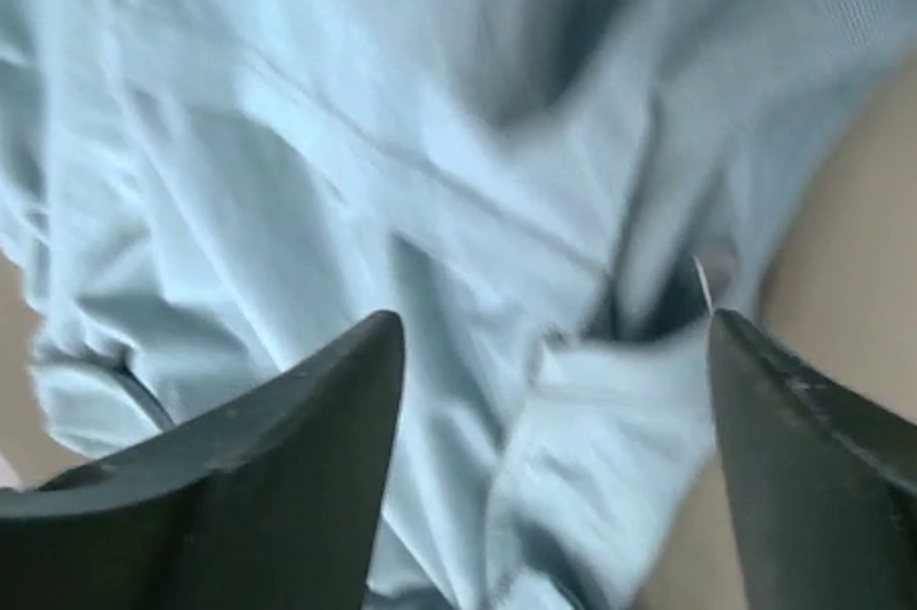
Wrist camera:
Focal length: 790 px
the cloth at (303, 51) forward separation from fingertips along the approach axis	12 centimeters.
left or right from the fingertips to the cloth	Left.
